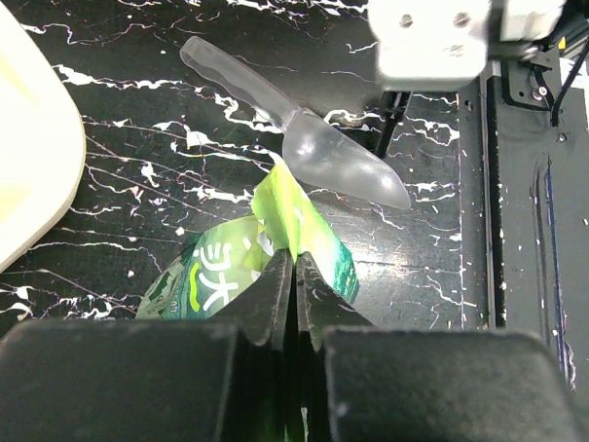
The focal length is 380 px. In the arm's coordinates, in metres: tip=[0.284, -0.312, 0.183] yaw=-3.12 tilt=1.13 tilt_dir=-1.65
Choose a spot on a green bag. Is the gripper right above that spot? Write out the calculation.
Green bag: pixel (240, 267)
Where the gripper would land: (252, 285)
Gap right in the image ≈ -0.018 m
Gap up in the image ≈ 0.000 m
Image right, in the arm's axes = (cos(yaw), sin(yaw)) = (cos(-3.12), sin(-3.12)) = (-1.000, -0.022)
Image up, in the arm's axes = (-sin(yaw), cos(yaw)) = (0.022, -1.000)
Move = gap right × image right + gap up × image up = -0.018 × (-1.000, -0.022) + 0.000 × (0.022, -1.000) = (0.018, 0.000) m
Goal = tip + move = (0.284, -0.312) + (0.018, 0.000) = (0.302, -0.312) m
Distance to move = √(0.018² + 0.000²) = 0.018 m
Lined up (within 0.02 m)? 0.018 < 0.02, so yes
